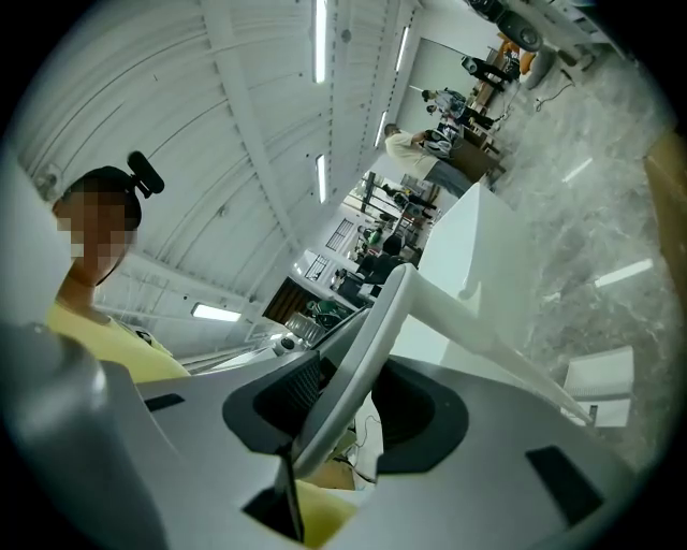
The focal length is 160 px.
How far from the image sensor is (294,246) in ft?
12.93

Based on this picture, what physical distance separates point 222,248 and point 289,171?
1671 millimetres

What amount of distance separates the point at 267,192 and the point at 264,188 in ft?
0.29

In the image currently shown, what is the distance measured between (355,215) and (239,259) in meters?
3.58

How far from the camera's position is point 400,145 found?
5.321 feet

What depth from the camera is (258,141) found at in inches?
54.77

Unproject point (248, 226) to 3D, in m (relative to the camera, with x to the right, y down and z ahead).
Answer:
(-1.555, -0.763, 2.334)

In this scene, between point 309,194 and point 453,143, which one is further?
point 309,194

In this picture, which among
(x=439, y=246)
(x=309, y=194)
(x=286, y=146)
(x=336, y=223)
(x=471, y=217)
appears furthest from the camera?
(x=336, y=223)

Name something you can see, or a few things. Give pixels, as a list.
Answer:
- pan [601, 381]
- handle [462, 318]

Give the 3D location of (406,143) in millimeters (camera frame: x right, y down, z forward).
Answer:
(744, -1581, 1589)

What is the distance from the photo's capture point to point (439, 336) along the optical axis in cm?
63.5

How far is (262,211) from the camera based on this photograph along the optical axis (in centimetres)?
244.7

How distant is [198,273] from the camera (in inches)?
70.73

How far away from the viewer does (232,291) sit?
2719mm

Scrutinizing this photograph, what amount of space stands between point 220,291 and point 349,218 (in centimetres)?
395.7

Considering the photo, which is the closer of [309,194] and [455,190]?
[455,190]

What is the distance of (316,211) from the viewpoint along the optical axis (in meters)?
4.17
